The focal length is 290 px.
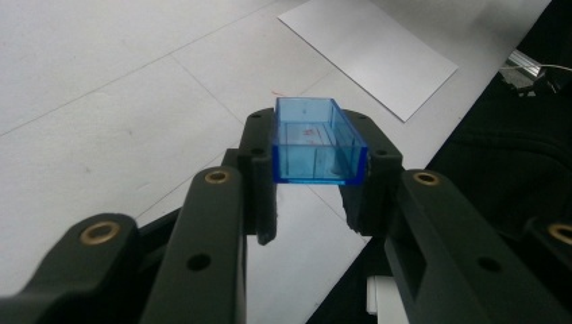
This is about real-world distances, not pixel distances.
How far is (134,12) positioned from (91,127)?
4.44 inches

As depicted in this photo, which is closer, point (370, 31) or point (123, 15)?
point (123, 15)

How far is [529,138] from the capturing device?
25.1cm

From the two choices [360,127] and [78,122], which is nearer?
[360,127]

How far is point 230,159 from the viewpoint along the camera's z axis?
0.308 ft

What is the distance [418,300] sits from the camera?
0.07 m

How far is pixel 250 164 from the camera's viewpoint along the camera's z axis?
84mm

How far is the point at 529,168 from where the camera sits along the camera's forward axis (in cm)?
24.1

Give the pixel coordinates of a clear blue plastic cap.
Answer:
(317, 141)

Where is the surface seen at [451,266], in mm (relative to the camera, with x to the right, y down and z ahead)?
(31, 19, 54)

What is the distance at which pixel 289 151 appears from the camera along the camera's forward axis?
8.6 centimetres

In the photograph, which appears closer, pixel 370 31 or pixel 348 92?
pixel 348 92

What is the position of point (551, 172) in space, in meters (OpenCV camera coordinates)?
(0.218, 0.008, 0.239)

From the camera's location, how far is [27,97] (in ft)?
0.61

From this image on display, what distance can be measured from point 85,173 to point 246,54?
5.70 inches

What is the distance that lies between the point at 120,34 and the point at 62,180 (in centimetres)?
12.4

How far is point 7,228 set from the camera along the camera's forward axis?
151 mm

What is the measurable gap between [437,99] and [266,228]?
233mm
